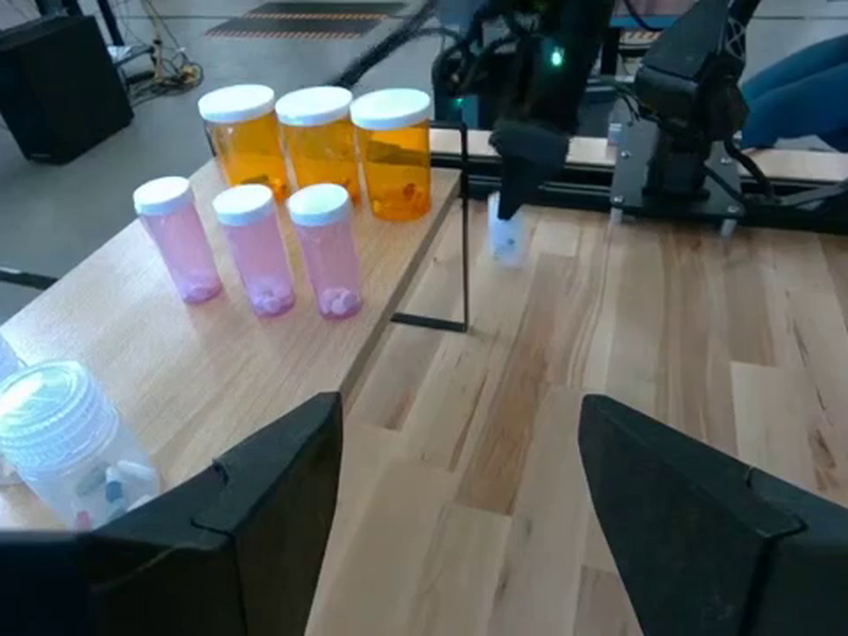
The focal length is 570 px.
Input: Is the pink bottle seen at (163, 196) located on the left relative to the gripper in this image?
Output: yes
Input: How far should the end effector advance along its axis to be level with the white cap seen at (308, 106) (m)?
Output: roughly 0.253 m
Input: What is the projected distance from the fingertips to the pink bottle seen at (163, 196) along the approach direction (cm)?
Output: roughly 17.4 cm
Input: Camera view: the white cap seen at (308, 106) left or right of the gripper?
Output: left
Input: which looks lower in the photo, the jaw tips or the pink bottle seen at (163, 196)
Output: the jaw tips
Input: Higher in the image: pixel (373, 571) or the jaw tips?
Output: the jaw tips
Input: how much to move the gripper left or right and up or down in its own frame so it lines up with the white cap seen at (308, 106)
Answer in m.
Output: left by 0.076 m; up by 0.060 m
